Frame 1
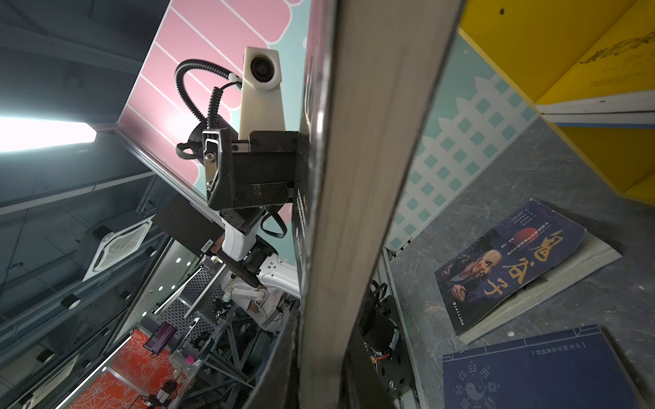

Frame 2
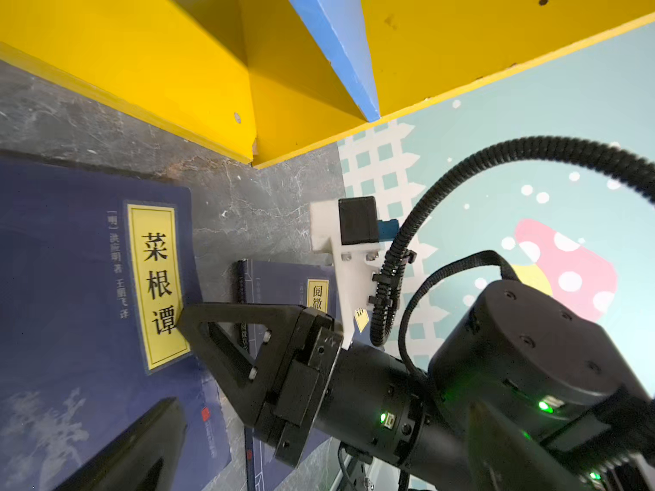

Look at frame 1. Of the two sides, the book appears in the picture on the right.
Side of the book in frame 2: left.
